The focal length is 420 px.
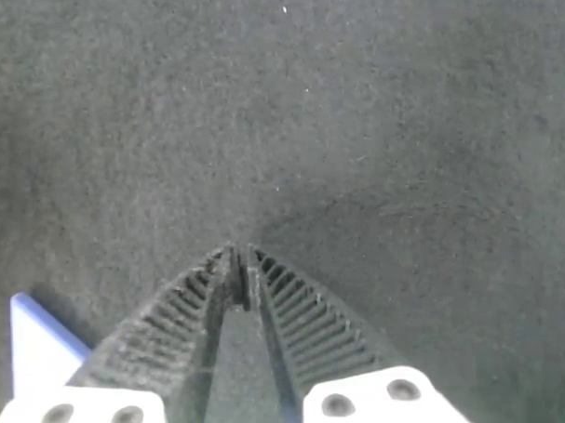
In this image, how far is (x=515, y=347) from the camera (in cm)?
15.0

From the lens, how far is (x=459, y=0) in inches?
5.80

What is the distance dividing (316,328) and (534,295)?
0.098 meters

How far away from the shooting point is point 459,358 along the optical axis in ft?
0.488

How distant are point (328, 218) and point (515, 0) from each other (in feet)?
0.333

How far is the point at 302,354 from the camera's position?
0.285ft

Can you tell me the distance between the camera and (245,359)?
14.3cm

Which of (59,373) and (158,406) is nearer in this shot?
(158,406)

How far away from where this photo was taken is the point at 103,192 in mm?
139

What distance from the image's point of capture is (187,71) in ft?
0.461

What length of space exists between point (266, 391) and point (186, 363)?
0.224 feet

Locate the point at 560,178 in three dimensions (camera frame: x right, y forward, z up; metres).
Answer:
(0.097, 0.150, 0.012)

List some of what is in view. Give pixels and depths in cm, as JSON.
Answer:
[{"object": "dark blue triangle", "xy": [35, 352], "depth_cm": 13.1}]

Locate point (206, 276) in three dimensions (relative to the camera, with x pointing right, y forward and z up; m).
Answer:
(-0.020, 0.112, -0.017)

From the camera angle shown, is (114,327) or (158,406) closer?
(158,406)

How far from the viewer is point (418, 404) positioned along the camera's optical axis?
0.074 meters

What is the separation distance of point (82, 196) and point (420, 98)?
119 mm
